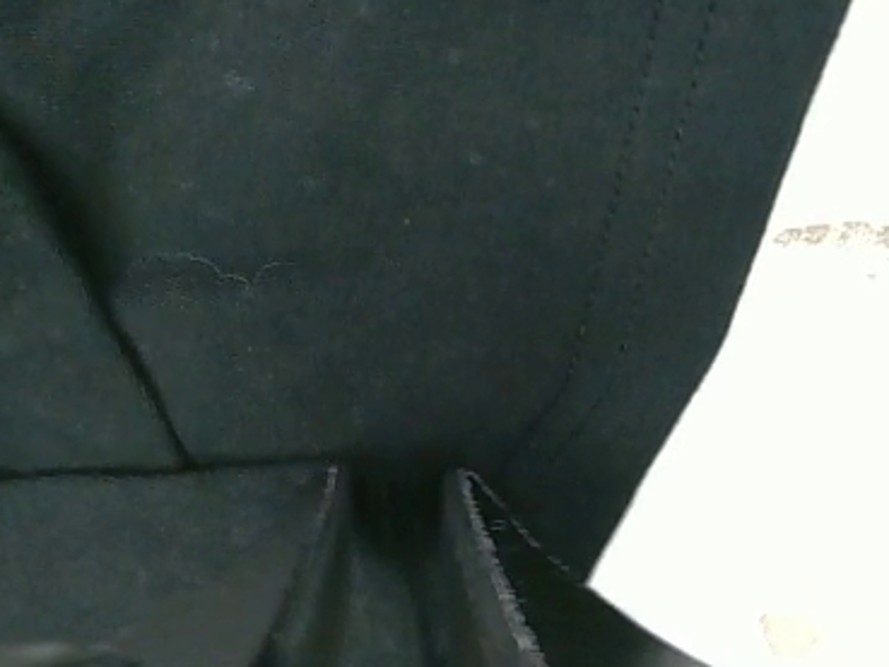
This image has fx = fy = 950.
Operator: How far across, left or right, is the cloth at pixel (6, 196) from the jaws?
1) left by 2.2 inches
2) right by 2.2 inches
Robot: 1
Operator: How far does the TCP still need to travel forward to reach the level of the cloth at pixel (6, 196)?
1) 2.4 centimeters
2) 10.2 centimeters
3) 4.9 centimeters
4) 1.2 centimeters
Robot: 1
